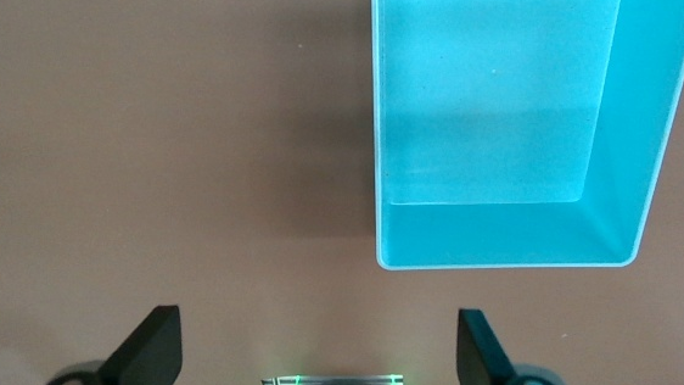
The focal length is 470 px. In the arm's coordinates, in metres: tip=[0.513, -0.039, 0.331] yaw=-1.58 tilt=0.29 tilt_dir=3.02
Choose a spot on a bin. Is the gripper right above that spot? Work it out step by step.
Bin: at (510, 74)
Going straight down, the gripper lands at: (350, 78)
Gap right in the picture ~ 0.158 m
Gap up in the picture ~ 0.003 m
Picture right, in the arm's axes = (cos(yaw), sin(yaw)) = (cos(-1.58), sin(-1.58)) = (-0.009, -1.000)
Picture up, in the arm's axes = (-sin(yaw), cos(yaw)) = (1.000, -0.009)
Move = gap right * picture right + gap up * picture up = 0.158 * (-0.009, -1.000) + 0.003 * (1.000, -0.009) = (0.002, -0.158) m
Target = tip + move = (0.513, -0.039) + (0.002, -0.158) = (0.515, -0.197) m
Distance to move = sqrt(0.002**2 + (-0.158)**2) = 0.158 m
Lined up (within 0.02 m)? 0.158 >= 0.02, so no
